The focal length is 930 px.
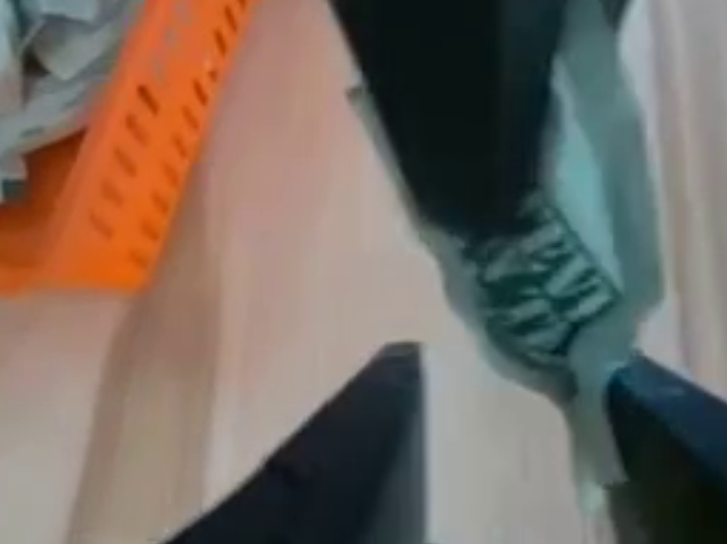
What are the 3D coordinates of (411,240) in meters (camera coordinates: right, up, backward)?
(0.012, 0.007, -0.213)

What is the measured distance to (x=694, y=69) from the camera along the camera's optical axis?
0.211 metres

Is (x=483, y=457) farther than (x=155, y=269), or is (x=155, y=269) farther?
(x=155, y=269)

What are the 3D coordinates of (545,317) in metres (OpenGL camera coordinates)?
(0.019, -0.005, -0.097)

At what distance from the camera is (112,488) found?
211 millimetres

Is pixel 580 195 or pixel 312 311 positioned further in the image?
pixel 312 311

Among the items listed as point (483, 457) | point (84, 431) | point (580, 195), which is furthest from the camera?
point (84, 431)

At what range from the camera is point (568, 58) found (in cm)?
8.8

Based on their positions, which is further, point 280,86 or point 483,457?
point 280,86

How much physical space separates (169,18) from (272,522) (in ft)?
0.476

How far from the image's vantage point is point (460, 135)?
3.31 inches

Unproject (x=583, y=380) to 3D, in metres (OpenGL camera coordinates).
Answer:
(0.024, -0.012, -0.101)

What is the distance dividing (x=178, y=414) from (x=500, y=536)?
76 millimetres

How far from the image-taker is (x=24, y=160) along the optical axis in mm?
230

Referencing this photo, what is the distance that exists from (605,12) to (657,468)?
0.044 m

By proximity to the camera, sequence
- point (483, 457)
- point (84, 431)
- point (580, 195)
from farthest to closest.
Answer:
point (84, 431), point (483, 457), point (580, 195)

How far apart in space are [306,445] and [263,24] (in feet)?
0.594

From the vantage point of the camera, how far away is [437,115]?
83mm

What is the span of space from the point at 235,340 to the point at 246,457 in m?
0.027

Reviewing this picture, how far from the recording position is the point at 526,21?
79 mm

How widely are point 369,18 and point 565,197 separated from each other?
1.09 inches

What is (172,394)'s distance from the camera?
215 mm

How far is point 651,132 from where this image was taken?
209 millimetres
